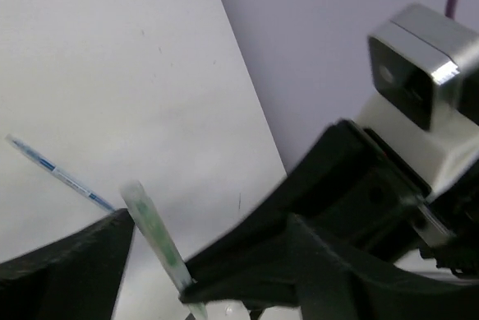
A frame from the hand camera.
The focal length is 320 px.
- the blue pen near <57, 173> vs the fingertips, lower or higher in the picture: higher
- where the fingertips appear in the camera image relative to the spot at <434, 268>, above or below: above
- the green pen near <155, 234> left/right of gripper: left
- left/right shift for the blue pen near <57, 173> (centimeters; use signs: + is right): -17.4
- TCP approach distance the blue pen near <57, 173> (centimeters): 14.6
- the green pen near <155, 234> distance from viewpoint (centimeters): 12.9
